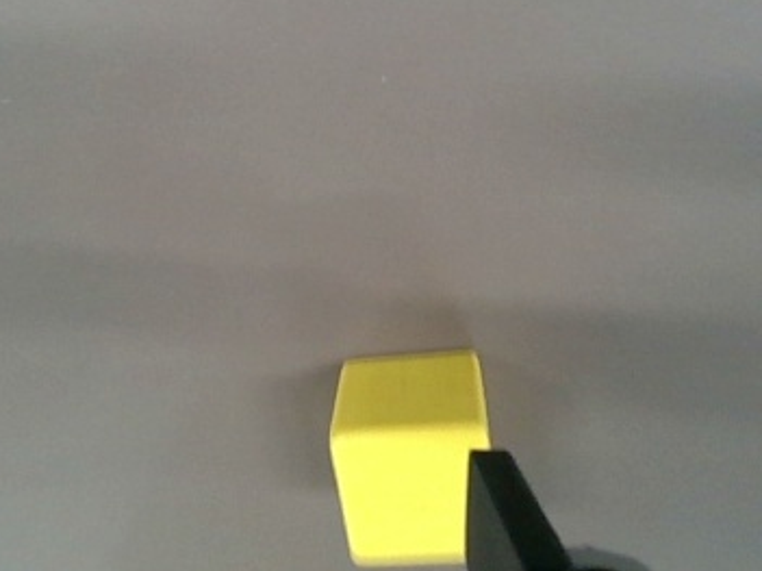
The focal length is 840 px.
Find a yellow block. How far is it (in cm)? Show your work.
Position in the image: (411, 422)
Endpoints: (403, 357), (419, 562)
Span in pixels = √((419 − 403)² + (562 − 357)²) = 206 px
Real span ≈ 6.7 cm
Depth = focal length × real span ÷ span in pixels = 840 × 6.7 ÷ 206 = 27.3 cm
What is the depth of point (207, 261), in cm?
30.6
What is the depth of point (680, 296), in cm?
28.2
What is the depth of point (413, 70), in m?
0.275
